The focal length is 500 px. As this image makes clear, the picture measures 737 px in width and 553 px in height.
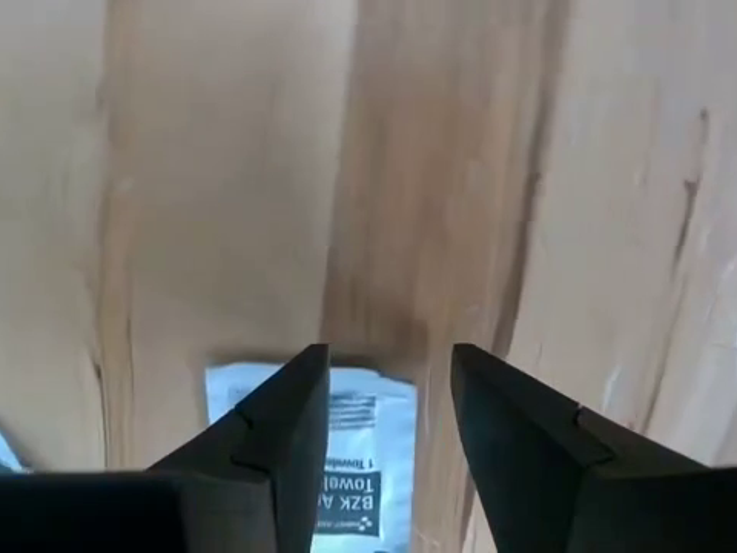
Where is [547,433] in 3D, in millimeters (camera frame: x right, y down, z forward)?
(24, 21, 67)

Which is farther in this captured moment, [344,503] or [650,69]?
[344,503]

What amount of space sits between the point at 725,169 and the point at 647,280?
2.7cm

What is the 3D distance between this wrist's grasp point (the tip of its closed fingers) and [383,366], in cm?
1.1

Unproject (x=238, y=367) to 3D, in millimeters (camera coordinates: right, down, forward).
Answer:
(-31, 22, 119)

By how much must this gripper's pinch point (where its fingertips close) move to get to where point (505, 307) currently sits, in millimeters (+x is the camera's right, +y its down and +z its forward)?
(25, -11, 5)

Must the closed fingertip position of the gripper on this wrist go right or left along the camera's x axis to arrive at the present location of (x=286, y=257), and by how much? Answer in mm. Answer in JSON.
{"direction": "left", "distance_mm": 25}

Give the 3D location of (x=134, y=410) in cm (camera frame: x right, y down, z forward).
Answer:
(-6.0, 3.4, 12.4)

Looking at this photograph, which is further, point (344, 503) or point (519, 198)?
point (344, 503)

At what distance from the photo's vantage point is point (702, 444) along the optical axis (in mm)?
123

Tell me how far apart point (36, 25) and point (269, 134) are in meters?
0.053

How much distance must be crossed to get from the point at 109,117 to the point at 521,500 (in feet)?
0.354

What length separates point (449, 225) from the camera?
11.0cm

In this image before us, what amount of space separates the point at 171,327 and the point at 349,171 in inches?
2.23

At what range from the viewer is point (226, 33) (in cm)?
10.0

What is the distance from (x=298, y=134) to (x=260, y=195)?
16 millimetres

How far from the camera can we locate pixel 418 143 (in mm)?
105

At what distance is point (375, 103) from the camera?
0.103 metres

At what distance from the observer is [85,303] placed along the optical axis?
0.117 metres

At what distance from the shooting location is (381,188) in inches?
4.24

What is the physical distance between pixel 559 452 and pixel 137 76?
0.343 ft

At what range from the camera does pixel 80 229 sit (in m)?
0.112

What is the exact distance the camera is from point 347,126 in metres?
0.104

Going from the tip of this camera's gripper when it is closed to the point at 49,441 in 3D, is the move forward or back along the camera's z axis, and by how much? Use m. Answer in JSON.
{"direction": "forward", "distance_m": 0.018}

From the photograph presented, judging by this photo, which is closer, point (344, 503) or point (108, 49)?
point (108, 49)
